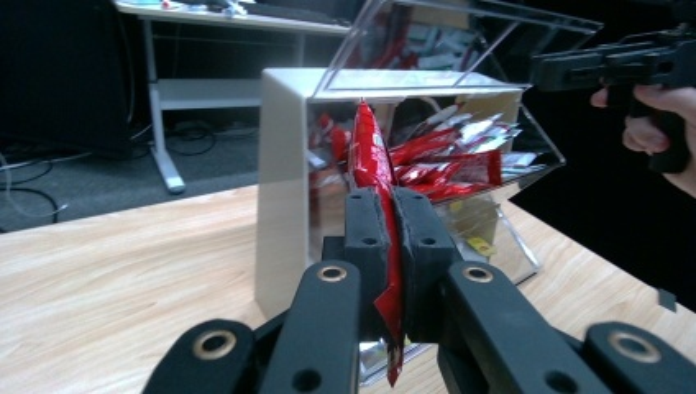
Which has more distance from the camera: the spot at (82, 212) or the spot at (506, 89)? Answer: The spot at (82, 212) is further away.
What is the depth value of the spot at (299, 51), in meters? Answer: Looks like 2.083 metres.
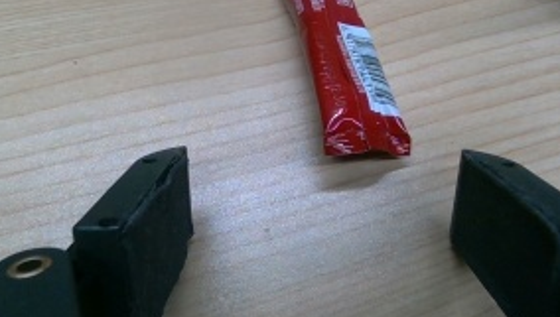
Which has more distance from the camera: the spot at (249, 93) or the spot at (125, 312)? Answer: The spot at (249, 93) is further away.
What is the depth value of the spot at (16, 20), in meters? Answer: Looks like 0.142 metres.
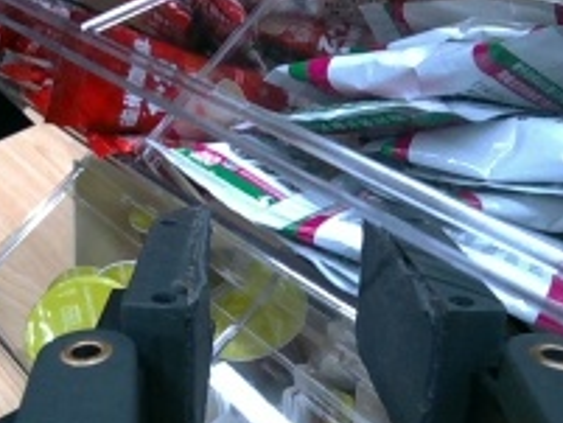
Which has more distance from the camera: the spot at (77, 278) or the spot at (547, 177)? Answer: The spot at (77, 278) is further away.
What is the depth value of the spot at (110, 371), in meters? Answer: Looks like 0.065 metres.
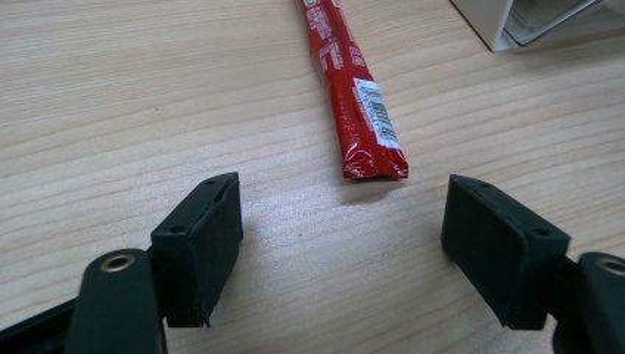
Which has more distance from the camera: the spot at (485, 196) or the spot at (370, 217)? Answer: The spot at (370, 217) is further away.
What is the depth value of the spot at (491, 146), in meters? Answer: Looks like 0.127 metres.
